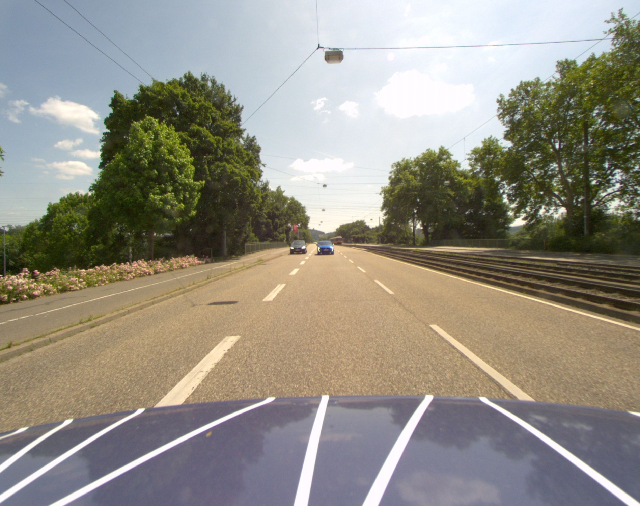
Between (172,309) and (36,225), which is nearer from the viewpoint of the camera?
(172,309)

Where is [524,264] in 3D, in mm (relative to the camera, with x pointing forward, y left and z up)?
(18033, -12142, -679)

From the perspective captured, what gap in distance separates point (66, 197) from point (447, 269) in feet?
144

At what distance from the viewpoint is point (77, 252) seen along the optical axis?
35417 mm

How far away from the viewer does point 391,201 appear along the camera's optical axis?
60.3m

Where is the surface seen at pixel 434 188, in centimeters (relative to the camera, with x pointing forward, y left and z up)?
(6269, -2372, 1337)

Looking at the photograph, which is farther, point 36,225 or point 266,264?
point 36,225

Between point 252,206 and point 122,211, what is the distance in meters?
11.5

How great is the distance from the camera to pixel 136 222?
15.6m

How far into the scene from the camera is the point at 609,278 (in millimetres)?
12246

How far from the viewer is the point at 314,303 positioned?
26.6 ft

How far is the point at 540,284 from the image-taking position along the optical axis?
1110cm

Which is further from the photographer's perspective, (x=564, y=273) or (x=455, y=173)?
(x=455, y=173)

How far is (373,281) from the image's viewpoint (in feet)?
41.9

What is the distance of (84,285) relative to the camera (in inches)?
419

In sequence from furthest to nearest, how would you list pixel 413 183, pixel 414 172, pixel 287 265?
pixel 414 172
pixel 413 183
pixel 287 265

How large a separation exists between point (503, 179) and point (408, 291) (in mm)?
31155

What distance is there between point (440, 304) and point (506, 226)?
6701 centimetres

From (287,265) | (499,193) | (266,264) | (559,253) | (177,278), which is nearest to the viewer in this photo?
(177,278)

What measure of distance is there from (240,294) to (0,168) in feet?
21.3

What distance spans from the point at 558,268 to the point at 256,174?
20.2 metres

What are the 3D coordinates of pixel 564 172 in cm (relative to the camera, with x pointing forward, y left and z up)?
(2891, -2358, 779)

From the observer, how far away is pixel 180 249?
26.2 meters
